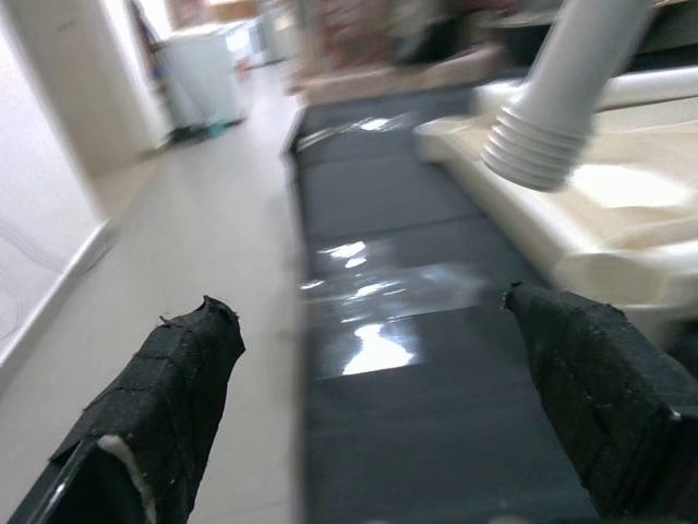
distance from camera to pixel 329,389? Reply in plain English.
244 mm, roughly.
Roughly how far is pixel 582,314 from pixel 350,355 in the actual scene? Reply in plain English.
I'd say 192 mm.
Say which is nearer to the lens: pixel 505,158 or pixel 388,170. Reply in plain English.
Pixel 505,158 sits closer.
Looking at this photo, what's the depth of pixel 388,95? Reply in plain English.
Its depth is about 803 mm.
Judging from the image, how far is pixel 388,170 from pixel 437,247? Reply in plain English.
Just about 178 mm.
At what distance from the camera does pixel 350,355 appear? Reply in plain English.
I'd estimate 262 mm.
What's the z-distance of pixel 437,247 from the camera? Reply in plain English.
Its depth is about 345 mm.
